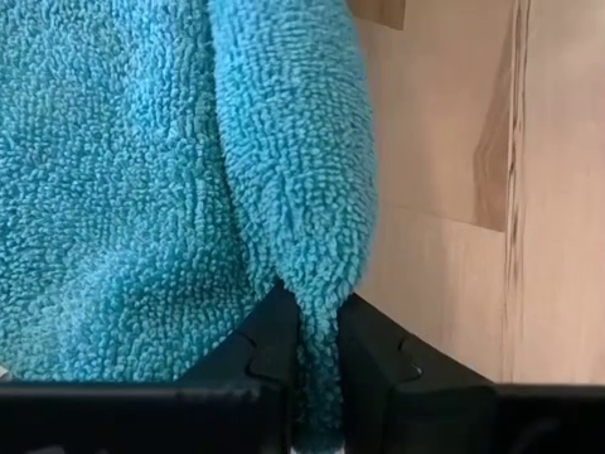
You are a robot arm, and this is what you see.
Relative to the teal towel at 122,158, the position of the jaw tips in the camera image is lower.
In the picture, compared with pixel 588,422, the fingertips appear higher.
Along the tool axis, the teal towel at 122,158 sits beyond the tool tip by 1.0 centimetres.
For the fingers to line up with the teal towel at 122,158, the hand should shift 5.1 centimetres left.
